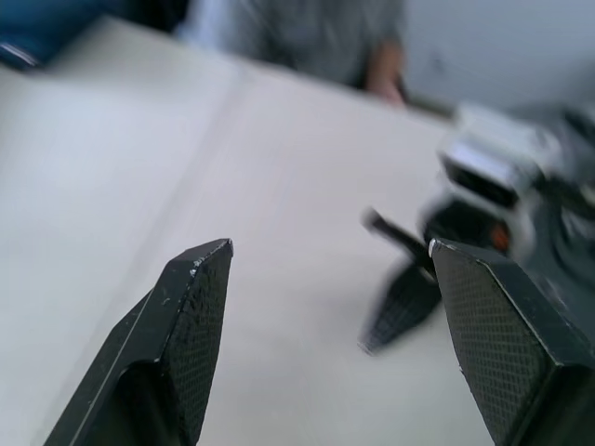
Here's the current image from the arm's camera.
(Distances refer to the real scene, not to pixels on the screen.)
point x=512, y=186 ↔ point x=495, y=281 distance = 0.14m
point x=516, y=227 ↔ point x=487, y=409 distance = 0.18m
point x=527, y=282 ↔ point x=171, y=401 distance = 0.07m
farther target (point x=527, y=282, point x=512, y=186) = Point x=512, y=186
